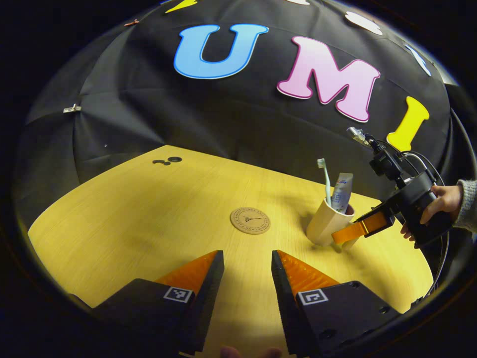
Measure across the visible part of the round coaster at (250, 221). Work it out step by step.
True span: about 9.3 cm
Opposite edges: (229, 221), (270, 221)
Span in pixels = 270 - 229 = 41 px
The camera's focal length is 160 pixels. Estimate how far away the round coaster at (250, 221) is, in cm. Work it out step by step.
Depth = focal length * true span / span in pixels = 160 * 9.3 / 41 = 36.3 cm
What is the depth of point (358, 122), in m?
0.450
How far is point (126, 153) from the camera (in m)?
0.595
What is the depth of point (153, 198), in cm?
32.0
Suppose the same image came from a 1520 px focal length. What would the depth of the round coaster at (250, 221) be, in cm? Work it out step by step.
Depth = focal length * true span / span in pixels = 1520 * 9.3 / 41 = 344.8 cm
